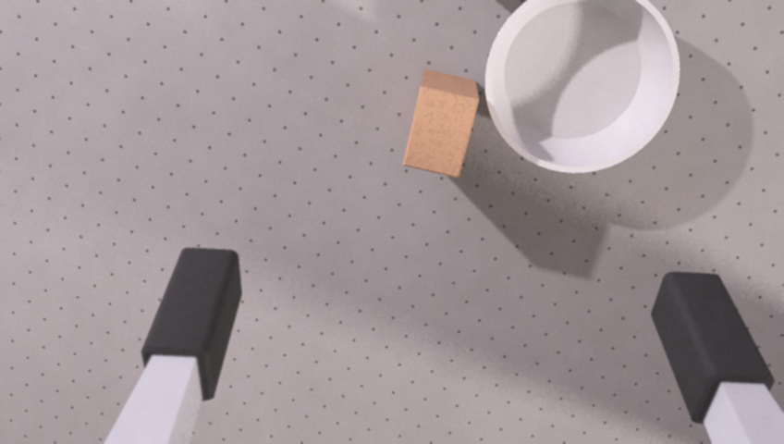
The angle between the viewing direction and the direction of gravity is 20 degrees.
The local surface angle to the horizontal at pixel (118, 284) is 0 degrees.
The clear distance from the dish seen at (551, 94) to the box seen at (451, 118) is 0.3 cm.
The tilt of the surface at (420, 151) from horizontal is 0 degrees.
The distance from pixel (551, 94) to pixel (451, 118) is 6.3 cm.
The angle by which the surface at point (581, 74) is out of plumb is 90 degrees.
